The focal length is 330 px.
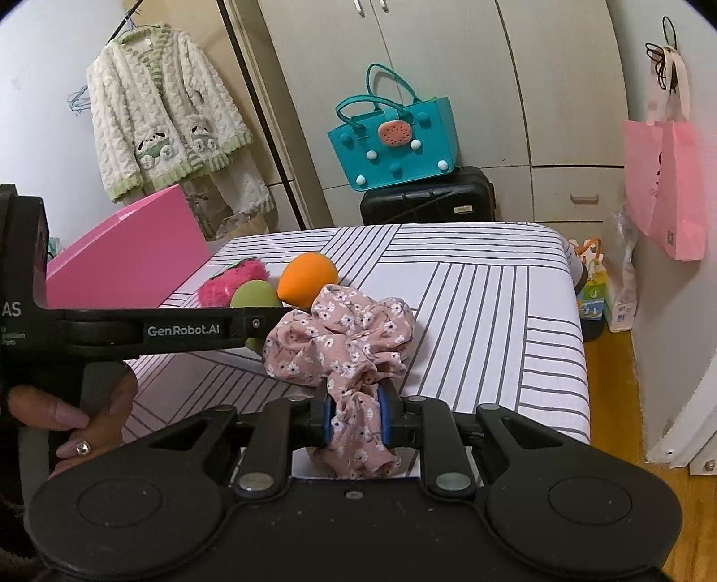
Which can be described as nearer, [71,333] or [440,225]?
[71,333]

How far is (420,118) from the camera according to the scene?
0.713 metres

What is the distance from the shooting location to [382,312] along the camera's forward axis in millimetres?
160

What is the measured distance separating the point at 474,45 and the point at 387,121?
1.204 feet

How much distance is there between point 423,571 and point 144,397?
251 mm

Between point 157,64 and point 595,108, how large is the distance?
4.640 feet

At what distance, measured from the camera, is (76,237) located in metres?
1.133

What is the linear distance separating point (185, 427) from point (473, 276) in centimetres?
20.8

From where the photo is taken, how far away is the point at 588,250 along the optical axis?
84.2cm

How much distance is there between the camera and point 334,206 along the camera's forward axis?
114.6 centimetres

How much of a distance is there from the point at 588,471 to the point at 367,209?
0.876 m

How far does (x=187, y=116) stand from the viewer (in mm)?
929

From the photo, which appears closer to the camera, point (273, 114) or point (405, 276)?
point (405, 276)

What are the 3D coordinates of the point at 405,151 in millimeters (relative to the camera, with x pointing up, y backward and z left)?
(407, -780, -134)

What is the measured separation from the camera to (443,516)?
0.046 metres

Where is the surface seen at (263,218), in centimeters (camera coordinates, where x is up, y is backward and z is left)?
(38.1, -131.6, 37.3)

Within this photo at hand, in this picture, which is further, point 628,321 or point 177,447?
point 628,321

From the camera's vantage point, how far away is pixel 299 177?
126.1cm

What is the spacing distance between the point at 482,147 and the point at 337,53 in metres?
0.527

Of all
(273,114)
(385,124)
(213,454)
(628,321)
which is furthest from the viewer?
(273,114)

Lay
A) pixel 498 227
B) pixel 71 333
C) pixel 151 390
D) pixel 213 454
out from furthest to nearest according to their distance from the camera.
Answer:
pixel 498 227 → pixel 151 390 → pixel 71 333 → pixel 213 454

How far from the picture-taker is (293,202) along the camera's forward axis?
37.37 inches

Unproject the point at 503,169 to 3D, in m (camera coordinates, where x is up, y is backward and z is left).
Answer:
(0.426, -0.867, -0.455)
